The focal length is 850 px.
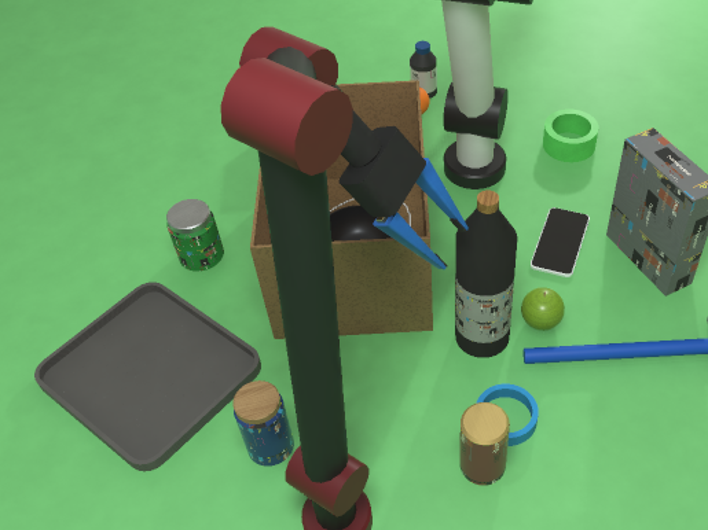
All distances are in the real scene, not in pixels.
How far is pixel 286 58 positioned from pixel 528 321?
68.9 cm

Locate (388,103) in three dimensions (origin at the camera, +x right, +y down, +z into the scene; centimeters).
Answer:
(6.2, -28.7, 150.2)

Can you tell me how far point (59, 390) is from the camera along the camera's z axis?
1.367 meters

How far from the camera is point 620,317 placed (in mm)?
1361

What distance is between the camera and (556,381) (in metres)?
1.293

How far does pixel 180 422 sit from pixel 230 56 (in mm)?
952

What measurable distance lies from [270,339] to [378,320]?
183mm

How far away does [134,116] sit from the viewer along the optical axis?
182.5 cm

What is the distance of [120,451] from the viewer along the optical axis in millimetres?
1263

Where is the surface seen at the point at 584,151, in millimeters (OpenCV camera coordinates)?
(446, -219, 1603)

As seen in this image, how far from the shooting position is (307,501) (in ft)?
3.818

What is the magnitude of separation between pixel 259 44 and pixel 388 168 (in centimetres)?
20.0

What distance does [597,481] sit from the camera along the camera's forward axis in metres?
1.176

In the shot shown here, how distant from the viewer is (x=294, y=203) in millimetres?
722

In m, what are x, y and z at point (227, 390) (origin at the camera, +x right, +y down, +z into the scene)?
(-0.192, 0.192, 1.315)

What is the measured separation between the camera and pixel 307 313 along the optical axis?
819mm

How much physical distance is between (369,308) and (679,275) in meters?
0.514
